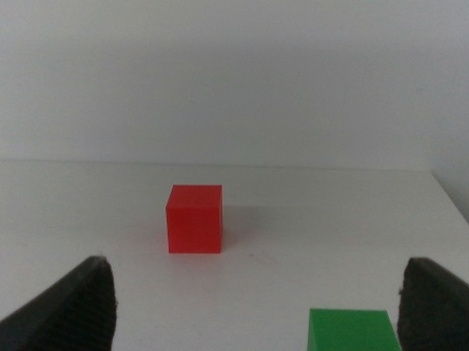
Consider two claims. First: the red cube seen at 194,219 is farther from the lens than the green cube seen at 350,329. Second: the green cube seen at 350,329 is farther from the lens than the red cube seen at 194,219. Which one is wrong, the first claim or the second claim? the second claim
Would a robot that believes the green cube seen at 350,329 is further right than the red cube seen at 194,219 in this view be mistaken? no
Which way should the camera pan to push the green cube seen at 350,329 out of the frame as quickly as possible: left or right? left
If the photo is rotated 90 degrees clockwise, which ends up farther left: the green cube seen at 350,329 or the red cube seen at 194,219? the green cube
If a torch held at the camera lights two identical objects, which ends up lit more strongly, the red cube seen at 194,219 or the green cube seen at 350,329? the green cube
